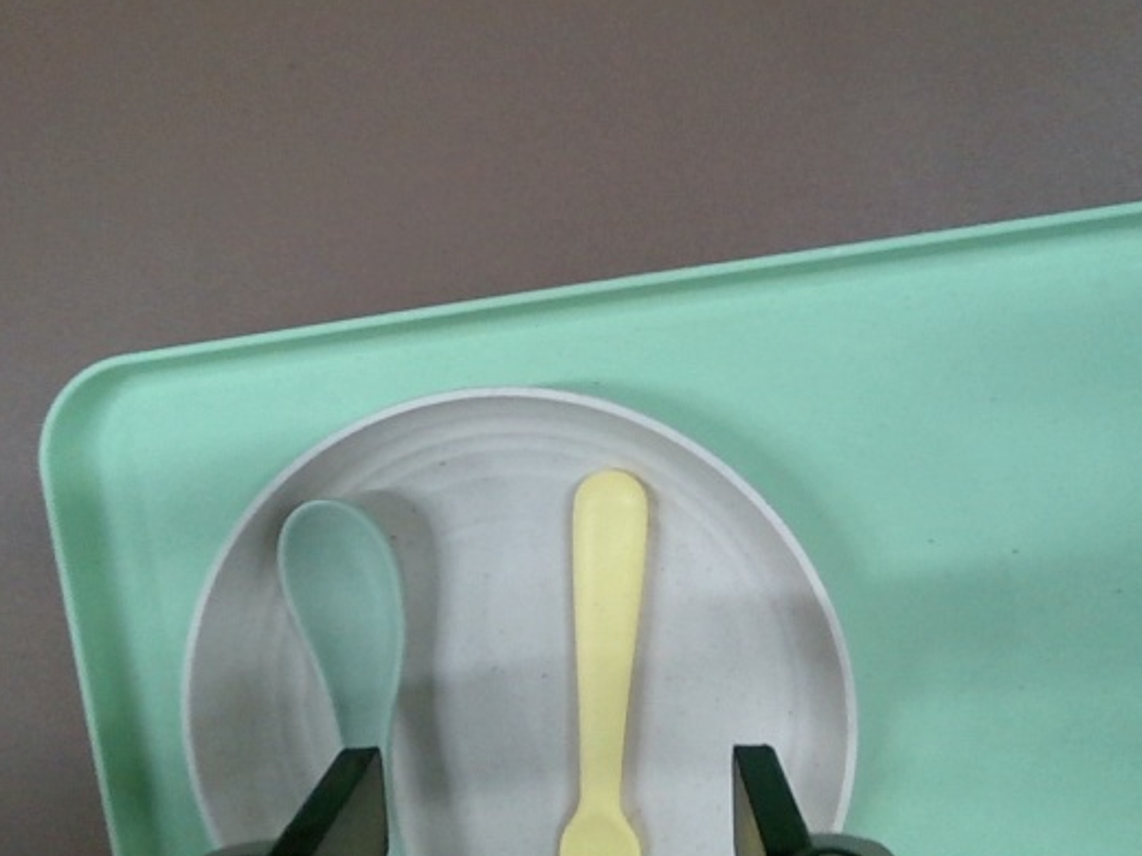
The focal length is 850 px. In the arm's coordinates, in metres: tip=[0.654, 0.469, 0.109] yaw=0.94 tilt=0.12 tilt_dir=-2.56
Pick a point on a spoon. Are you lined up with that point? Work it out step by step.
Spoon: at (341, 584)
Going straight down, the gripper lands at: (611, 641)
Error right in the image ~ -0.079 m
Error up in the image ~ 0.020 m
Image right, in the arm's axes = (cos(yaw), sin(yaw)) = (cos(0.94), sin(0.94)) = (0.590, 0.808)
Image up, in the arm's axes = (-sin(yaw), cos(yaw)) = (-0.808, 0.590)
Move = error right * image right + error up * image up = -0.079 * (0.590, 0.808) + 0.020 * (-0.808, 0.590) = (-0.063, -0.052) m
New position = tip + move = (0.654, 0.469) + (-0.063, -0.052) = (0.591, 0.417) m
Length of the move = sqrt((-0.063)**2 + (-0.052)**2) = 0.082 m
Lined up (within 0.02 m)? 0.082 >= 0.02, so no
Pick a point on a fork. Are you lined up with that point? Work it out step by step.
Fork: at (600, 850)
Going straight down, the gripper lands at: (611, 641)
Error right in the image ~ -0.005 m
Error up in the image ~ -0.067 m
Image right, in the arm's axes = (cos(yaw), sin(yaw)) = (cos(0.94), sin(0.94)) = (0.590, 0.808)
Image up, in the arm's axes = (-sin(yaw), cos(yaw)) = (-0.808, 0.590)
Move = error right * image right + error up * image up = -0.005 * (0.590, 0.808) + (-0.067) * (-0.808, 0.590) = (0.051, -0.044) m
New position = tip + move = (0.654, 0.469) + (0.051, -0.044) = (0.705, 0.425) m
Length of the move = sqrt(0.051**2 + (-0.044)**2) = 0.067 m
Lined up (within 0.02 m)? 0.067 >= 0.02, so no
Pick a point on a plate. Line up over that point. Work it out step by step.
Plate: at (468, 475)
Going straight down, the gripper lands at: (611, 641)
Error right in the image ~ -0.044 m
Error up in the image ~ 0.051 m
Image right, in the arm's axes = (cos(yaw), sin(yaw)) = (cos(0.94), sin(0.94)) = (0.590, 0.808)
Image up, in the arm's axes = (-sin(yaw), cos(yaw)) = (-0.808, 0.590)
Move = error right * image right + error up * image up = -0.044 * (0.590, 0.808) + 0.051 * (-0.808, 0.590) = (-0.067, -0.005) m
New position = tip + move = (0.654, 0.469) + (-0.067, -0.005) = (0.587, 0.464) m
Length of the move = sqrt((-0.067)**2 + (-0.005)**2) = 0.067 m
Lined up before the move (within 0.02 m)? 0.067 >= 0.02, so no
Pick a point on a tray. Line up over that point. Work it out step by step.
Tray: at (1026, 433)
Going straight down, the gripper lands at: (611, 641)
Error right in the image ~ 0.125 m
Error up in the image ~ 0.061 m
Image right, in the arm's axes = (cos(yaw), sin(yaw)) = (cos(0.94), sin(0.94)) = (0.590, 0.808)
Image up, in the arm's axes = (-sin(yaw), cos(yaw)) = (-0.808, 0.590)
Move = error right * image right + error up * image up = 0.125 * (0.590, 0.808) + 0.061 * (-0.808, 0.590) = (0.024, 0.137) m
New position = tip + move = (0.654, 0.469) + (0.024, 0.137) = (0.678, 0.606) m
Length of the move = sqrt(0.024**2 + 0.137**2) = 0.139 m
Lined up before the move (within 0.02 m)? 0.139 >= 0.02, so no
